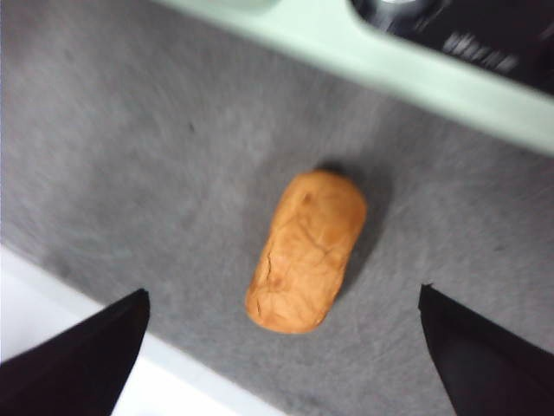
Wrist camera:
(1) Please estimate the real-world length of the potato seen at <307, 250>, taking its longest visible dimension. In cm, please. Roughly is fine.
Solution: around 9 centimeters
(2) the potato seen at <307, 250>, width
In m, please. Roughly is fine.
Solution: around 0.04 meters
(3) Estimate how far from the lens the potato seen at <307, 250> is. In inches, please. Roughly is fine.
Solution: around 8 inches
